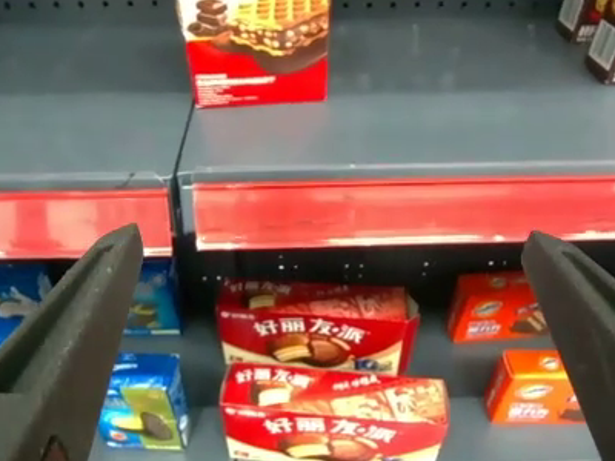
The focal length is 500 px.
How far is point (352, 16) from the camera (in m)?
0.498
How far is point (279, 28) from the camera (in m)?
0.329
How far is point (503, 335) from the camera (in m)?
0.700
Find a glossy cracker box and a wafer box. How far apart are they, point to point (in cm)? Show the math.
Glossy cracker box: at (345, 420), depth ≈ 51.2 cm
Wafer box: at (252, 22), depth ≈ 32.4 cm
Offset across the image ≈ 32.9 cm
Depth offset = 51.2 - 32.4 = 18.8 cm
Total distance = sqrt(offset across the image^2 + depth offset^2) = sqrt(32.9^2 + 18.8^2) = 37.9 cm
